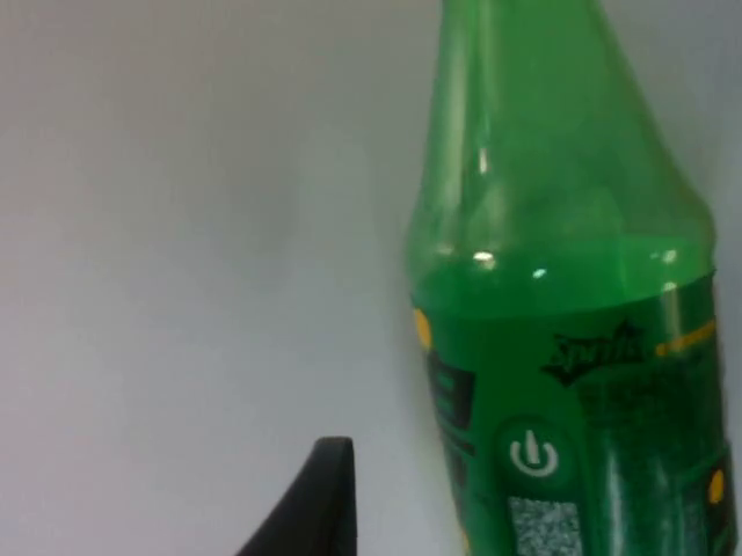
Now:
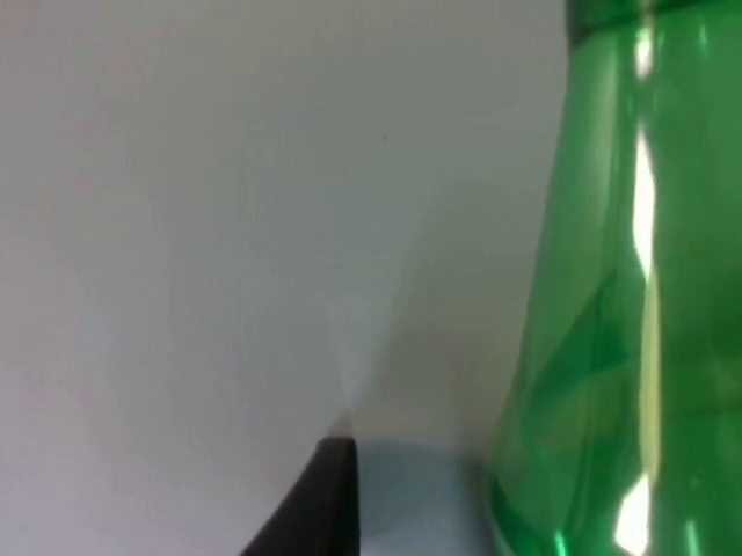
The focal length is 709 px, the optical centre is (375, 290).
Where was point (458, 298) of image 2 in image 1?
[392, 161]
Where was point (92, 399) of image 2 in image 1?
[151, 222]
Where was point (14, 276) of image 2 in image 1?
[104, 136]
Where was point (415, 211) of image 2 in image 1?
[365, 102]
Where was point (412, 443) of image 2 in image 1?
[361, 259]
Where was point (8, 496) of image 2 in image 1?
[91, 289]
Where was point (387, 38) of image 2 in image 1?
out of view
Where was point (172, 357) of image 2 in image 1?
[205, 195]
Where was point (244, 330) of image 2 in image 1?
[253, 179]
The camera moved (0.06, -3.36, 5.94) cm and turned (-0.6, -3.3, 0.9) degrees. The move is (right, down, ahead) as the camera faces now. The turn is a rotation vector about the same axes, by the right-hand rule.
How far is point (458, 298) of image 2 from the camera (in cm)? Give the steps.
In image 1: (392, 161)
Lens distortion: small
Corrected for the turn = (392, 161) rotated by (0.6, 3.3, -0.9) degrees = (431, 152)
Parallax in y = 152 - 298 = -146 px
Pixels from centre = 152 - 290 = -138 px
Depth = (focal length * move down - pixels from centre * move ahead) / parallax = (709 * (-3.36) - (-138) * 5.94) / (-146) = (-2382.24 - (-819.72)) / (-146) = -1562.52 / (-146) = 10.7 cm
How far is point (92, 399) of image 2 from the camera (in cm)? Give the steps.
In image 1: (151, 222)
Lens distortion: small
Corrected for the turn = (151, 222) rotated by (0.6, 3.3, -0.9) degrees = (194, 219)
Parallax in y = 219 - 399 = -180 px
Pixels from centre = 219 - 290 = -71 px
Depth = (focal length * move down - pixels from centre * move ahead) / parallax = (709 * (-3.36) - (-71) * 5.94) / (-180) = (-2382.24 - (-421.74)) / (-180) = -1960.5 / (-180) = 10.9 cm
